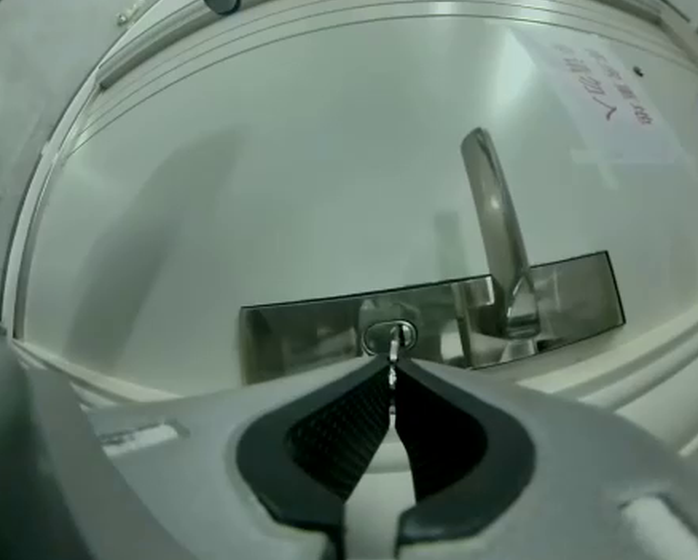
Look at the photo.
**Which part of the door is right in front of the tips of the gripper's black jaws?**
The keyhole

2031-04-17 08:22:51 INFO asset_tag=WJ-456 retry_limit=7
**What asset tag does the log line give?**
WJ-456

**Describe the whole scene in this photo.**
A gripper with black, textured jaws reaches towards the lock of a pale door, seen through a wide-angle lens. The door has a shiny metal lever on a long metal plate, and a paper notice with reddish characters is stuck to it. The view has a greenish tint, and shadows fall across the door.

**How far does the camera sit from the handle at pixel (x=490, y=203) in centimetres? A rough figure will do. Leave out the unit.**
12

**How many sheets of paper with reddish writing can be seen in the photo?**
There is one sheet of paper with reddish writing.

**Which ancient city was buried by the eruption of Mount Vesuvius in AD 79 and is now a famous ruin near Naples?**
Pompeii

